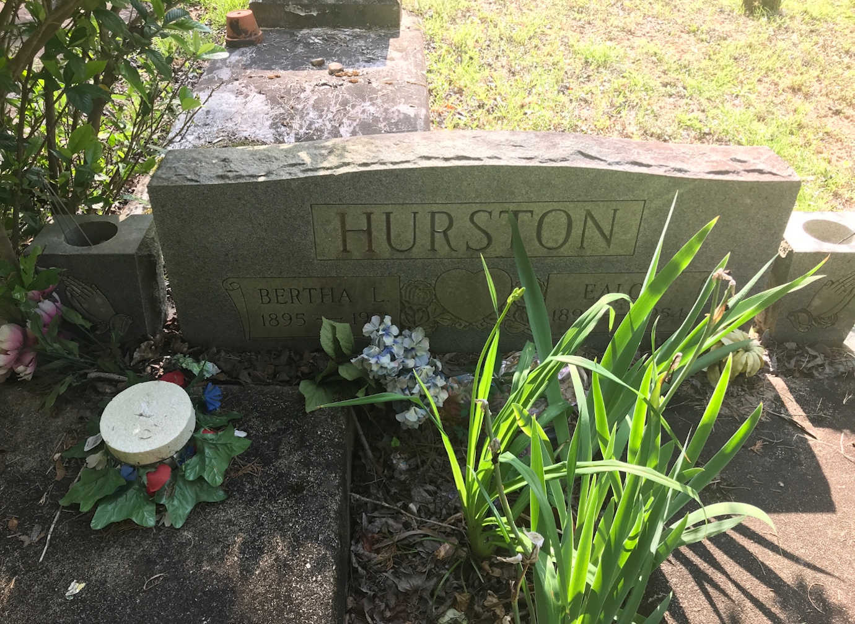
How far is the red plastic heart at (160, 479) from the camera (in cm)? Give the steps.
Endpoints: (146, 487), (172, 469)
True size ≈ 8.8 cm
Apparent size = √((172 - 146)² + (487 - 469)²) = 32 px
Focal length ≈ 670 px
Depth = focal length · true size / apparent size = 670 · 8.8 / 32 = 184.3 cm
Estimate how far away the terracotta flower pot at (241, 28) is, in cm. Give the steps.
Endpoints: (243, 9), (243, 46)
True size ≈ 25.9 cm
Apparent size = 46 - 9 = 37 px
Depth = focal length · true size / apparent size = 670 · 25.9 / 37 = 469.0 cm
